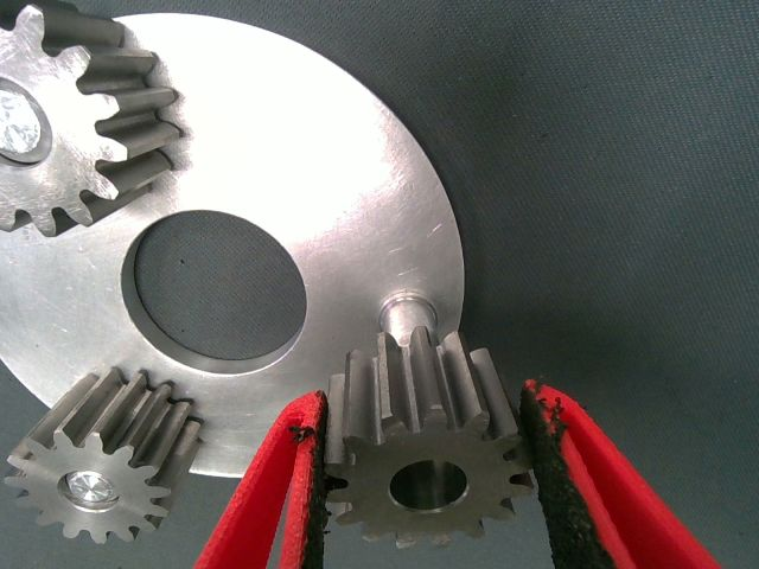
Operator: After exchanging the two side halves of this picture, would the left half contain the smaller gear located at (103, 461)?
Robot: no
Operator: To find the larger gear located at (428, 455) in the image after spotting the smaller gear located at (103, 461), should I look right or left?
Robot: right
